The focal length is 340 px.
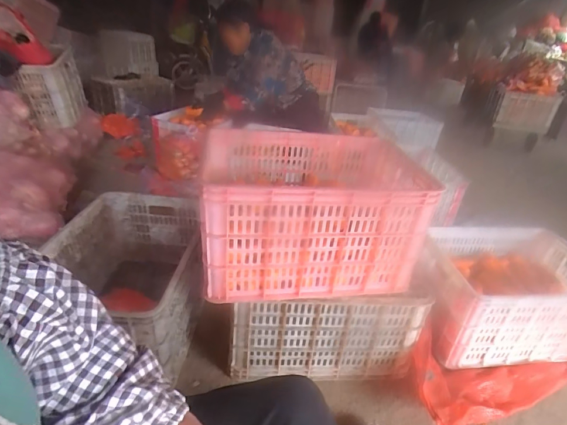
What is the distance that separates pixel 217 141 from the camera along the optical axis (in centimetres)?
85.5

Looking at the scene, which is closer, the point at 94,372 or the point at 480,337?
the point at 94,372

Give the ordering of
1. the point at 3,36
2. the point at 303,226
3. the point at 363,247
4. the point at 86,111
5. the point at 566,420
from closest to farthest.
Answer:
1. the point at 303,226
2. the point at 363,247
3. the point at 566,420
4. the point at 3,36
5. the point at 86,111

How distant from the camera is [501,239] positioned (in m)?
1.09

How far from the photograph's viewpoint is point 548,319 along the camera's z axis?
0.84 m

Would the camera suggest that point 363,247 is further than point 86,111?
No

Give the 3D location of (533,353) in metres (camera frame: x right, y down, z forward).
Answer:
(0.709, 0.400, 0.913)

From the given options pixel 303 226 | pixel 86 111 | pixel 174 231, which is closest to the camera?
pixel 303 226

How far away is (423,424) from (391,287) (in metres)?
0.33

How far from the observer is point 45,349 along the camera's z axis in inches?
11.25

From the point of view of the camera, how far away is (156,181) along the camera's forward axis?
173.9cm

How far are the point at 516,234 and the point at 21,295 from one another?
1269 mm

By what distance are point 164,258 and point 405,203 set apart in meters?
0.83

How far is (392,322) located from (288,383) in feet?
1.45

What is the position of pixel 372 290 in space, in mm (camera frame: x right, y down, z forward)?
(207, 178, 772)

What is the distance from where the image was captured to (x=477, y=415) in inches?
30.18

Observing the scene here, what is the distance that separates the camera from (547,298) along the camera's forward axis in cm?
78.2

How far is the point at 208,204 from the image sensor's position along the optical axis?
613mm

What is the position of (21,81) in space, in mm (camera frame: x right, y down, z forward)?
(-1008, -509, 1424)

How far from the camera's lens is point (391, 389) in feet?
2.82

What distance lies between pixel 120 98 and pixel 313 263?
200.9cm

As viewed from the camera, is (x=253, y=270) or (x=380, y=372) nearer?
(x=253, y=270)

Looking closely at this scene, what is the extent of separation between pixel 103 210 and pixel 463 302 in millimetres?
1053
